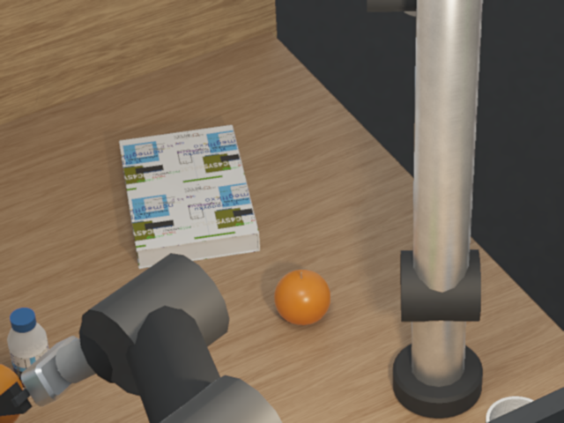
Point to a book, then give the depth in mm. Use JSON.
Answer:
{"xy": [189, 196], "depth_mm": 2239}

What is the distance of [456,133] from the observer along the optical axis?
5.501 ft

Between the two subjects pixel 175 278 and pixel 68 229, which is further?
pixel 68 229

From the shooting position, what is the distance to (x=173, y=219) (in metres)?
2.203

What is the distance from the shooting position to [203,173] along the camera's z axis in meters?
2.275

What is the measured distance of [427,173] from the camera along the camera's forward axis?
1.724m

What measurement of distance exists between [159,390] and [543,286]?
73.18 inches

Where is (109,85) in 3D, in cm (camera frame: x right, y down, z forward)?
(-25.9, -18.9, 248.8)

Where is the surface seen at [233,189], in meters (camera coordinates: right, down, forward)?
(-0.066, -0.030, 2.246)

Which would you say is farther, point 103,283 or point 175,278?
point 103,283

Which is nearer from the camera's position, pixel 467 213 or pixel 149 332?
pixel 149 332

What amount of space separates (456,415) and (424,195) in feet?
1.099

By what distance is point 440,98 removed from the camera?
1.643 meters

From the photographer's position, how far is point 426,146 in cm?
170.0

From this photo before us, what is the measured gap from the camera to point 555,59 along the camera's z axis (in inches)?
152.30

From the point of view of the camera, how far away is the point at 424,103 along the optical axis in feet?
5.445

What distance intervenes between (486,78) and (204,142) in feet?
5.311

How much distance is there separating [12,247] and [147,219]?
0.614 ft
